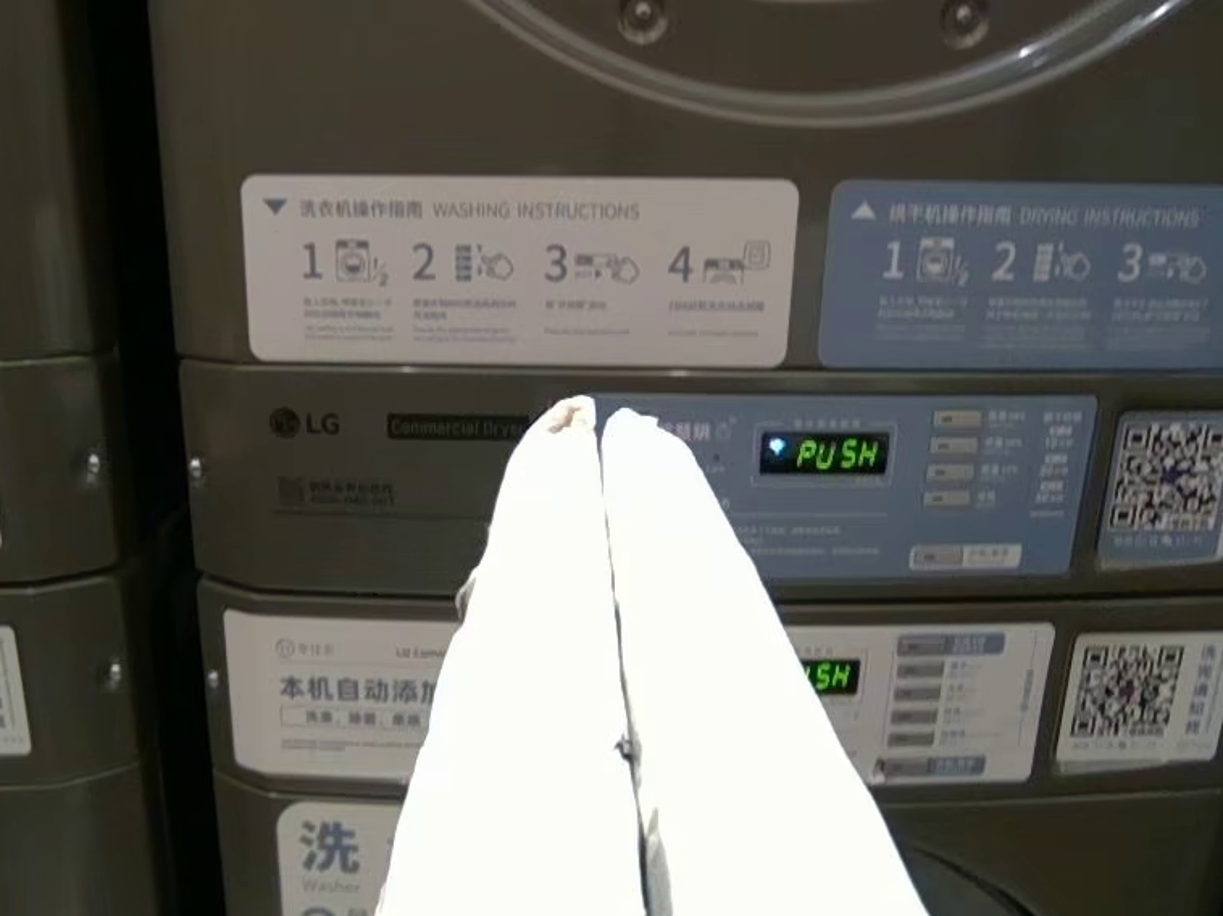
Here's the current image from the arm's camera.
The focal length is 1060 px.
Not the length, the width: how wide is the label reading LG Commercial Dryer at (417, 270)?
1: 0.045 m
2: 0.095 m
2
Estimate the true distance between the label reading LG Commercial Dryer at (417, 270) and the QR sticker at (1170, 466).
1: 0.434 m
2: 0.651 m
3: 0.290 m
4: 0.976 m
1
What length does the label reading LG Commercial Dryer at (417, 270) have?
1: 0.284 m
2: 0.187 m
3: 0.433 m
1
